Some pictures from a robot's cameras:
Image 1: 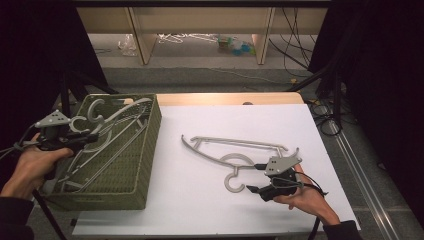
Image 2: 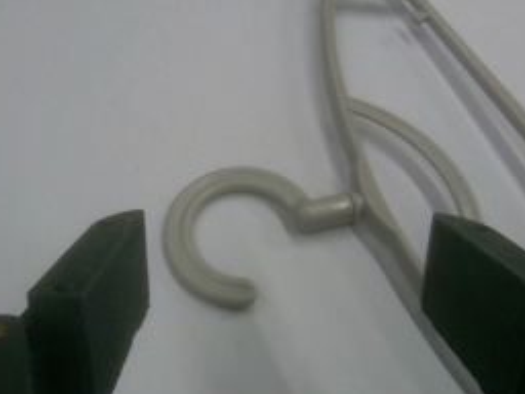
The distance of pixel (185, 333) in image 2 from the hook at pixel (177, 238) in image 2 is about 3.9 centimetres.
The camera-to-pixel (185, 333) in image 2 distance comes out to 16.2 centimetres.
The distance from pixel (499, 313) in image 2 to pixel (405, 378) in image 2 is 9.9 centimetres.
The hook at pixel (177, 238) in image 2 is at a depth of 18.1 centimetres.
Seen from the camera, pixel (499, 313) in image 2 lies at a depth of 7.8 centimetres.
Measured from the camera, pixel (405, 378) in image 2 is 16.4 centimetres away.
